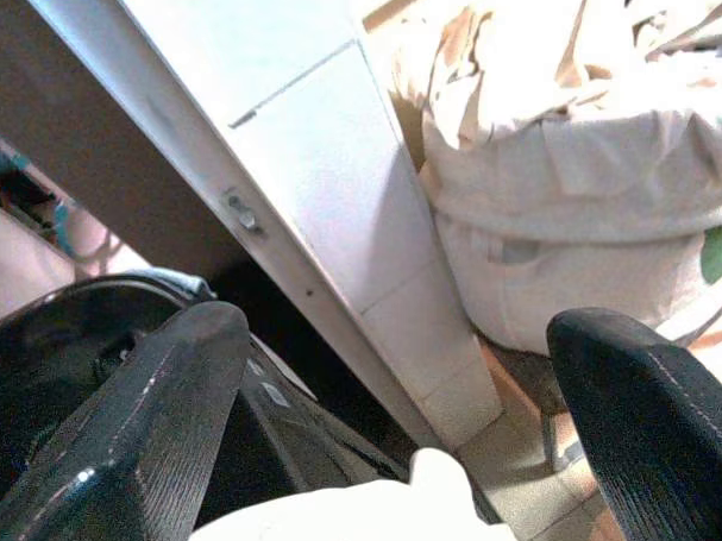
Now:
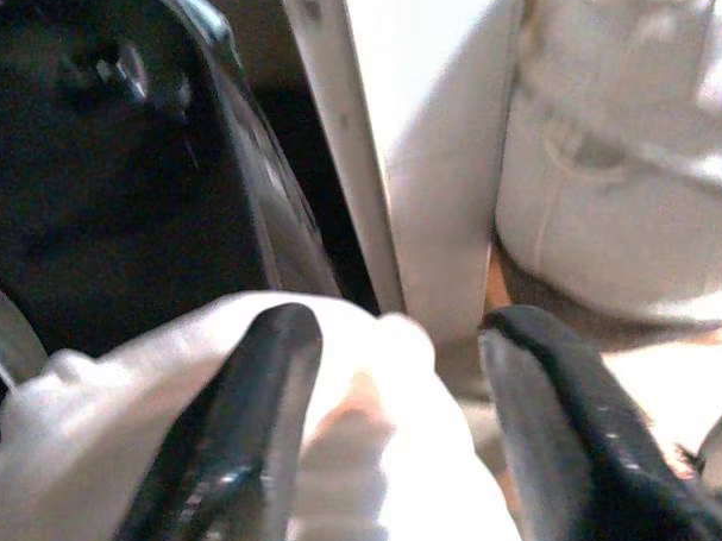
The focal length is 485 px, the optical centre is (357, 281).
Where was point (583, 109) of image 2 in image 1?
[490, 221]
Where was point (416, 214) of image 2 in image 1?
[400, 337]
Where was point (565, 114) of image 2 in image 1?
[479, 227]
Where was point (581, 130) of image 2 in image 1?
[497, 234]
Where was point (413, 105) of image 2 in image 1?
[360, 259]
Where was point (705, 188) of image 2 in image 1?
[610, 244]
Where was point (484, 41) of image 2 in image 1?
[395, 196]
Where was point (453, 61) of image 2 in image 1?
[378, 218]
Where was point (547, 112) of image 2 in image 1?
[467, 228]
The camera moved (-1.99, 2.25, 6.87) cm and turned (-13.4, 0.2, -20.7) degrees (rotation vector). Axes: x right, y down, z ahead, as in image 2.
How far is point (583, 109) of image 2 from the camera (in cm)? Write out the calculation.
In image 1: (490, 221)
Lens distortion: small
Without the rotation = (490, 221) rotated by (13.4, -0.2, 20.7) degrees = (528, 157)
Disparity in x = 528 − 583 = -55 px
Pixels from centre = 528 − 357 = 171 px
Depth = (focal length × move right − pixels from centre × move ahead) ÷ disparity = (485 × (-1.99) − 171 × 6.87) ÷ (-55) = (-965.15 − 1174.77) ÷ (-55) = -2139.92 ÷ (-55) = 38.9 cm
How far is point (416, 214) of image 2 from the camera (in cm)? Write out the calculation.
In image 1: (400, 337)
Lens distortion: small
Without the rotation = (400, 337) rotated by (13.4, -0.2, 20.7) degrees = (396, 237)
Disparity in y = 237 − 214 = 23 px
Pixels from centre = 237 − 281 = -44 px
Depth = (focal length × move down − pixels from centre × move ahead) ÷ disparity = (485 × 2.25 − (-44) × 6.87) ÷ 23 = (1091.25 − (-302.28)) ÷ 23 = 1393.53 ÷ 23 = 60.6 cm
